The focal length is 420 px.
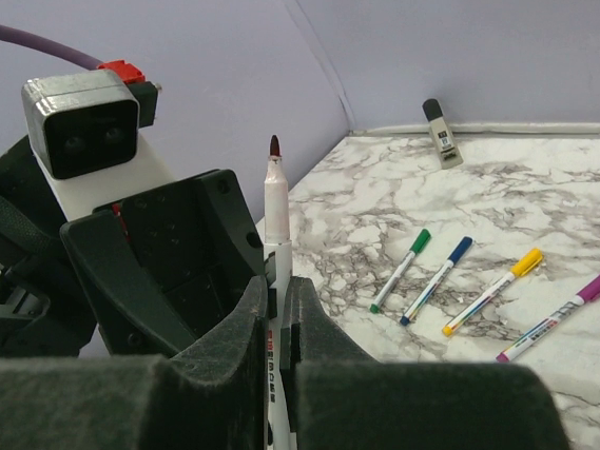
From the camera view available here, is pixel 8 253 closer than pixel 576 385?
Yes

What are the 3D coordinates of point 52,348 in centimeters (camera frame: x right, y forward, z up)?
(-16.6, 27.5, -8.3)

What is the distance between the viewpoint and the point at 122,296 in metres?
0.175

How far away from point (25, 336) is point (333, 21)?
2.397ft

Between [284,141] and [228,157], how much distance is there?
132mm

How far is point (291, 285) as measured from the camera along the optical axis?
13.1 cm

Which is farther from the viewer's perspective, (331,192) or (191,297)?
(331,192)

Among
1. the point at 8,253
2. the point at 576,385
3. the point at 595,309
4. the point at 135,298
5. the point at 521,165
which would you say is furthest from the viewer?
the point at 521,165

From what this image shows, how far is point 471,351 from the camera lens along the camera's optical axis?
41.1 centimetres

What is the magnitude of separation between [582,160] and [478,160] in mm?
140

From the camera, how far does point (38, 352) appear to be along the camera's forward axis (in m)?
0.274

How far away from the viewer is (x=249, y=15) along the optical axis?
777 millimetres

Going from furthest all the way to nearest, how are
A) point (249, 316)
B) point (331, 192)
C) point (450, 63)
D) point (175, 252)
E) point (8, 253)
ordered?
1. point (331, 192)
2. point (450, 63)
3. point (8, 253)
4. point (175, 252)
5. point (249, 316)

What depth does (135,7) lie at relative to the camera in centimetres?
65.9

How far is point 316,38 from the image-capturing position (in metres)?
0.845

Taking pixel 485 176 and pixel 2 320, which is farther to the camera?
pixel 485 176

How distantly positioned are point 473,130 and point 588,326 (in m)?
0.425

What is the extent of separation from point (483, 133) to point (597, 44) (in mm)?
203

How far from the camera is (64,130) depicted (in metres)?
0.175

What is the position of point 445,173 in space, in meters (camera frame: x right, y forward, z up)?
(0.229, 0.653, 0.081)

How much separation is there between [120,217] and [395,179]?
57.2 cm

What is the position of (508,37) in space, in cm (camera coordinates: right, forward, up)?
(29.2, 58.0, 26.3)

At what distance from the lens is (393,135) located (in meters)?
0.838
